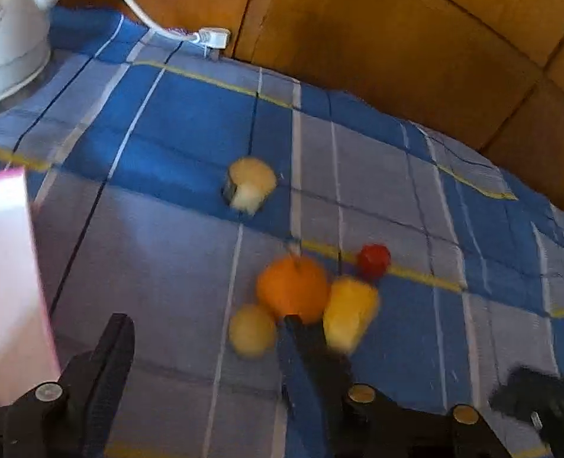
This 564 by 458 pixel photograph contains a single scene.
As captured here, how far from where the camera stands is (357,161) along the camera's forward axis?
336 millimetres

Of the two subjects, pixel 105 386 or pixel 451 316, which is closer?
pixel 105 386

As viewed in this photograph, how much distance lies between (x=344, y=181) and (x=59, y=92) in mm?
258

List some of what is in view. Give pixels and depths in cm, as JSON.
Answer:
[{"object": "small round yellowish fruit", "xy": [253, 331], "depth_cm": 18.4}]

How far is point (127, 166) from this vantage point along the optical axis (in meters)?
0.23

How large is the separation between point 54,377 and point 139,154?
0.528 ft

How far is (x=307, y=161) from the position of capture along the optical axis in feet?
1.01

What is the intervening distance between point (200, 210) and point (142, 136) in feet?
0.25

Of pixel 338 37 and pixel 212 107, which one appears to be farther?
pixel 338 37

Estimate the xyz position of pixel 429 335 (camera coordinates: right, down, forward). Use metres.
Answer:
(0.117, 0.080, 0.258)

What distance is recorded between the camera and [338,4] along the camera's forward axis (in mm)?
337

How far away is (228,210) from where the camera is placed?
24.5 centimetres

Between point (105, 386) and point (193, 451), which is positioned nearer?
point (105, 386)

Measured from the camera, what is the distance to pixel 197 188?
244mm

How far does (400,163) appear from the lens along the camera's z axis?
36.5 cm

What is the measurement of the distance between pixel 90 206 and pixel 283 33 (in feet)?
0.95

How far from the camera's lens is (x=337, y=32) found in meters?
0.36

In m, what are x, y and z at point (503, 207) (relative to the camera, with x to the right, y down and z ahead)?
(0.293, -0.027, 0.412)
